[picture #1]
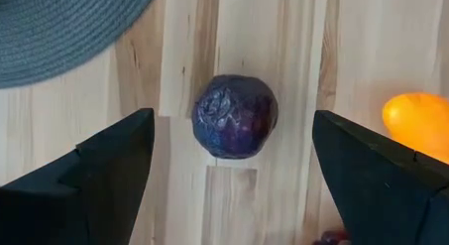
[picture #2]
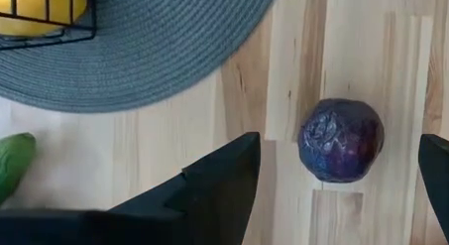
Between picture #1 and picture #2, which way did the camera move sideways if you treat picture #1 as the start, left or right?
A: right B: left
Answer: B
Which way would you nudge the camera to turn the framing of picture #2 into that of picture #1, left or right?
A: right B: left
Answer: A
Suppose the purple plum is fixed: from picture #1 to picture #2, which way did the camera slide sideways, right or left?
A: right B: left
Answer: B
